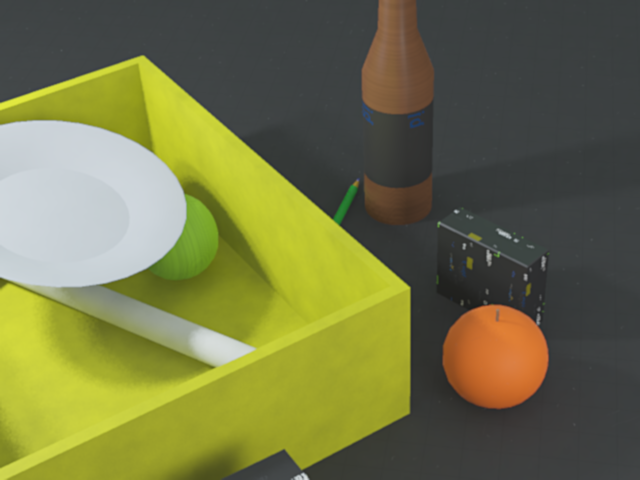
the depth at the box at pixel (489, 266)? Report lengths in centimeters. 93.7 cm.
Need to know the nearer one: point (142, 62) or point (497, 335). Point (497, 335).
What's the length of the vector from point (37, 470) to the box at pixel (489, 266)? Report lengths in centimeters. 38.8 cm.
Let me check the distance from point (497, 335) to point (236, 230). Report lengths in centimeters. 27.1 cm.
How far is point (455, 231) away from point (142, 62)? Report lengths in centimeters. 33.2 cm.
